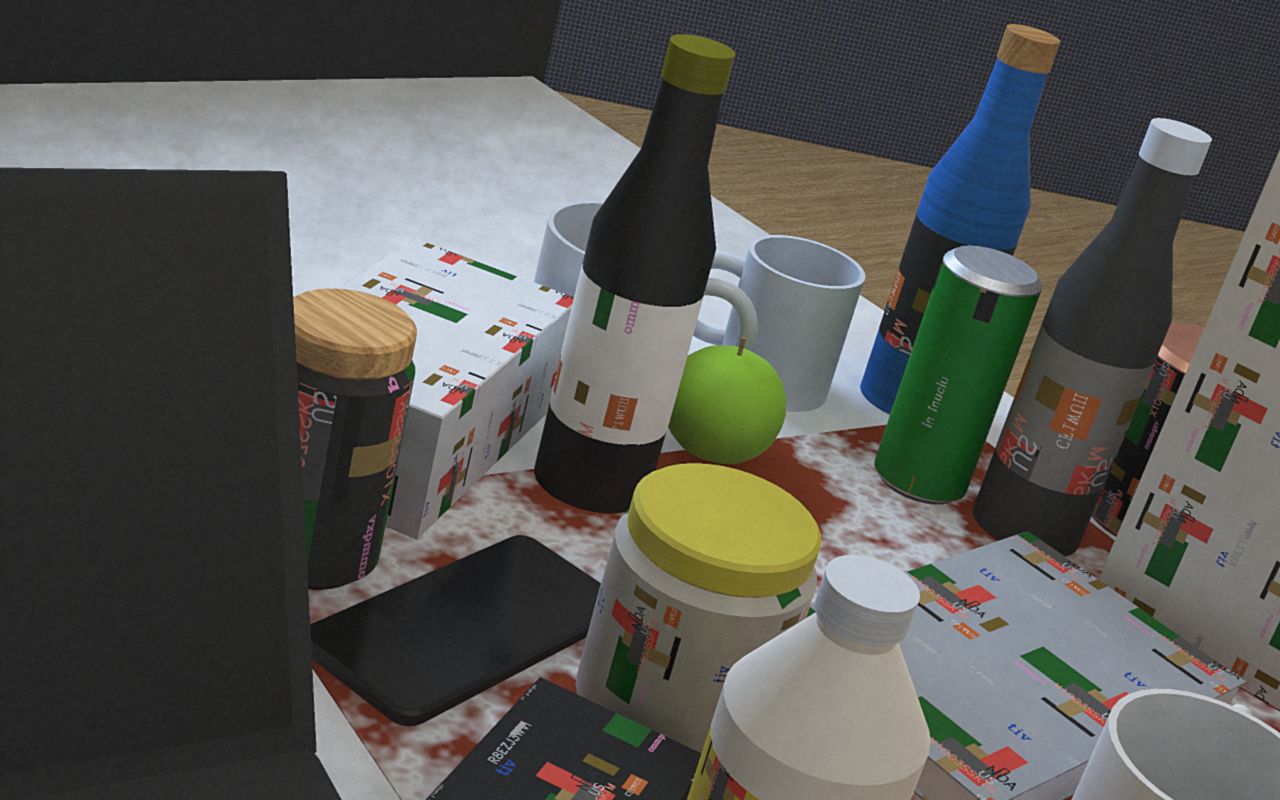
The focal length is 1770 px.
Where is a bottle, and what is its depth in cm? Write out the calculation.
Pixel: (638, 295)
Edge pixels: (585, 509), (703, 37)
Apparent span = √((703 − 585)² + (509 − 37)²) = 487 px
Actual span ≈ 23.5 cm
Depth = focal length × actual span / apparent span = 1770 × 23.5 / 487 = 85.4 cm
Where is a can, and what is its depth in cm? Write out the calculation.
Pixel: (957, 373)
Edge pixels: (914, 500), (1000, 251)
Apparent span = √((1000 − 914)² + (500 − 251)²) = 263 px
Actual span ≈ 14.0 cm
Depth = focal length × actual span / apparent span = 1770 × 14.0 / 263 = 94.2 cm
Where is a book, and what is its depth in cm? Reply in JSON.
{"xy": [1031, 669], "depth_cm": 79.9}
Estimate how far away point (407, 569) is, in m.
0.789
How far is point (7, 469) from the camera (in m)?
0.594
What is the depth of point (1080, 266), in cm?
88.6
